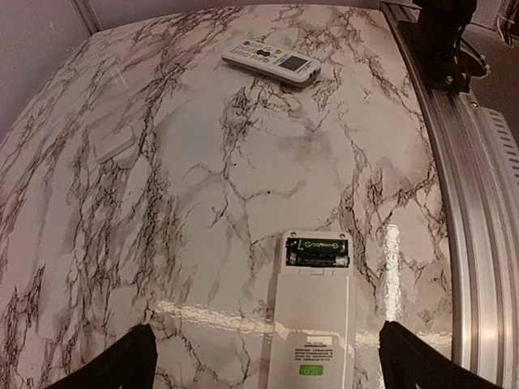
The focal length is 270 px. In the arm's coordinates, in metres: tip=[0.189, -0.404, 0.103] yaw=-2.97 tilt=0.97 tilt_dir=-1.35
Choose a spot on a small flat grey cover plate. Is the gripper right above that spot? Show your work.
Small flat grey cover plate: at (113, 144)
Where the gripper would land: (279, 346)
Gap right in the picture ≈ -0.186 m
Gap up in the picture ≈ 0.205 m
Picture right, in the arm's axes = (cos(yaw), sin(yaw)) = (cos(-2.97), sin(-2.97)) = (-0.985, -0.171)
Picture up, in the arm's axes = (-sin(yaw), cos(yaw)) = (0.171, -0.985)
Move = gap right × picture right + gap up × picture up = -0.186 × (-0.985, -0.171) + 0.205 × (0.171, -0.985) = (0.218, -0.170) m
Target = tip + move = (0.189, -0.404) + (0.218, -0.170) = (0.407, -0.574) m
Length of the move = √(0.218² + (-0.170)²) = 0.276 m
Lined up (within 0.02 m)? 0.276 ≥ 0.02, so no
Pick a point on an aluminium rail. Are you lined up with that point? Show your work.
Aluminium rail: at (461, 203)
Where the gripper would land: (279, 346)
Gap right in the picture ≈ 0.174 m
Gap up in the picture ≈ 0.102 m
Picture right, in the arm's axes = (cos(yaw), sin(yaw)) = (cos(-2.97), sin(-2.97)) = (-0.985, -0.171)
Picture up, in the arm's axes = (-sin(yaw), cos(yaw)) = (0.171, -0.985)
Move = gap right × picture right + gap up × picture up = 0.174 × (-0.985, -0.171) + 0.102 × (0.171, -0.985) = (-0.154, -0.130) m
Target = tip + move = (0.189, -0.404) + (-0.154, -0.130) = (0.035, -0.534) m
Length of the move = √((-0.154)² + (-0.130)²) = 0.202 m
Lined up (within 0.02 m)? 0.202 ≥ 0.02, so no
